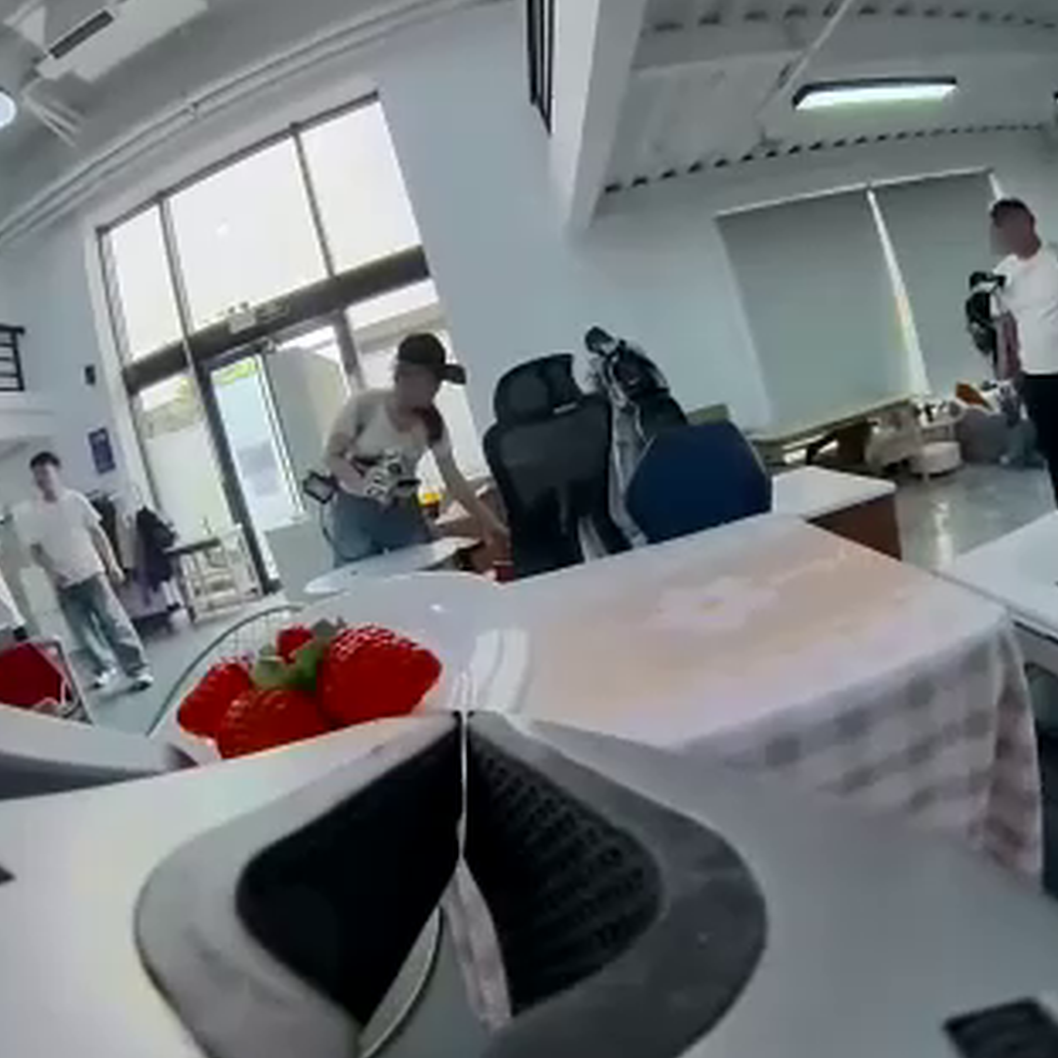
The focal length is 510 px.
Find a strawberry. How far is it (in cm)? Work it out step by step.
Location: (372, 675)
Edge pixels: (318, 675), (437, 675)
Size in pixels = 437 − 318 = 119 px
True size ≈ 4.0 cm
Depth = focal length × true size / size in pixels = 510 × 4.0 / 119 = 17.1 cm
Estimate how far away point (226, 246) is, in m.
4.689
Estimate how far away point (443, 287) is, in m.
4.227
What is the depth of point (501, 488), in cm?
149.2
